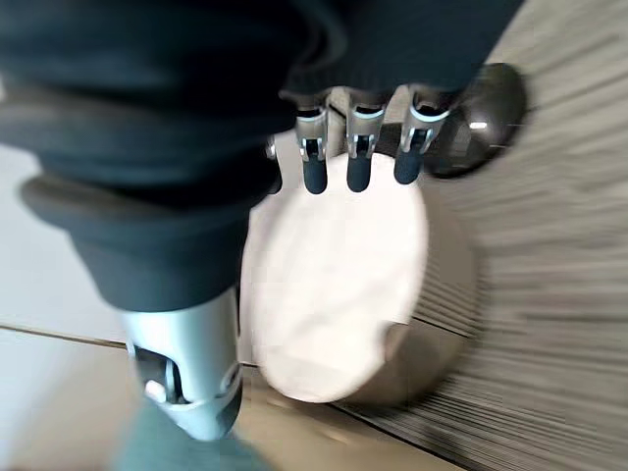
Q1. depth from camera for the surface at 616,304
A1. 51.4 cm

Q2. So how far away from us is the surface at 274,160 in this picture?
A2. 8.1 cm

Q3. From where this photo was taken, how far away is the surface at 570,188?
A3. 61.1 cm

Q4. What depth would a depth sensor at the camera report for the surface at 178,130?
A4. 5.3 cm

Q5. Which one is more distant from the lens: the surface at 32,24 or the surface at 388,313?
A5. the surface at 388,313

